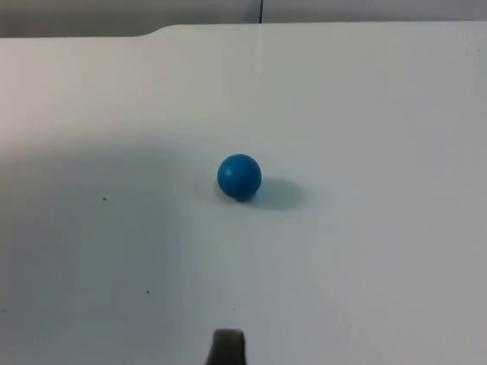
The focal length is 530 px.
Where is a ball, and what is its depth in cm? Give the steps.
Position in the image: (239, 175)
Edge pixels: (219, 166), (259, 187)
Size in pixels = sqrt((259 - 219)^2 + (187 - 166)^2) = 45 px
True size ≈ 4.3 cm
Depth = focal length * true size / size in pixels = 530 * 4.3 / 45 = 50.6 cm
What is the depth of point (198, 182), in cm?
54.3
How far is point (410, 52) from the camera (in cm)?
69.3
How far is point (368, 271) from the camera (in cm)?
47.0
